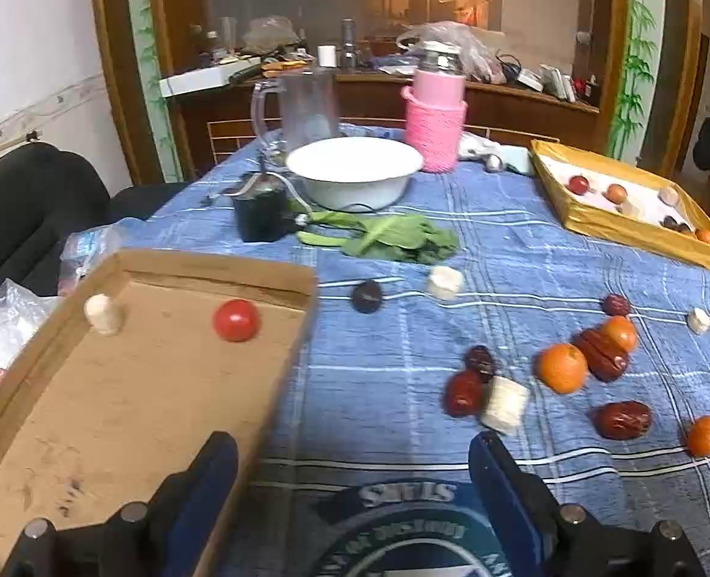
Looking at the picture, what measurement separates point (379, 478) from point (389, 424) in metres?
0.035

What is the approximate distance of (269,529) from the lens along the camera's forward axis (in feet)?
0.519

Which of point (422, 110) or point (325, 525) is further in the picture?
point (422, 110)

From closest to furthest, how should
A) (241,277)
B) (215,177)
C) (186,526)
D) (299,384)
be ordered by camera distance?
(186,526), (299,384), (241,277), (215,177)

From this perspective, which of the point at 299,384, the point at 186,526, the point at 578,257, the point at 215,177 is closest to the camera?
the point at 186,526

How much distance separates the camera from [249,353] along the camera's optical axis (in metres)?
0.249

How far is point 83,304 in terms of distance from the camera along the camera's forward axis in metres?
0.257

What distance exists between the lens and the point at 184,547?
0.201ft

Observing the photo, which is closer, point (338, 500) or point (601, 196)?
point (338, 500)

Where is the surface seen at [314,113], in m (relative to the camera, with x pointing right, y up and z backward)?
(-0.052, 0.229, -0.447)

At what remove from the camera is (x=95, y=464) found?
0.171 meters

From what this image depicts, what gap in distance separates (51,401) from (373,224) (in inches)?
11.90

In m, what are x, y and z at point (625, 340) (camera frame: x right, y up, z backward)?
(0.209, -0.033, -0.231)

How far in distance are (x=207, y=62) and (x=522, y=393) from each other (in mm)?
1148

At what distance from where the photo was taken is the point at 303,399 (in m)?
0.223

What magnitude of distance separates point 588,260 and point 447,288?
164mm

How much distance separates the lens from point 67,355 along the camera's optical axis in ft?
0.778

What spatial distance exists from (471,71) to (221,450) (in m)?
0.939

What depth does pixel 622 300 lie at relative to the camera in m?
0.271

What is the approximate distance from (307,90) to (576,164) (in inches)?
17.13

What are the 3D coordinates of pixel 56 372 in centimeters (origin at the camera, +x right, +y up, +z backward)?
(-24.1, -5.8, -22.4)

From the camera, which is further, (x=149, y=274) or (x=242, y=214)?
(x=242, y=214)

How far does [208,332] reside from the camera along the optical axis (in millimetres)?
262
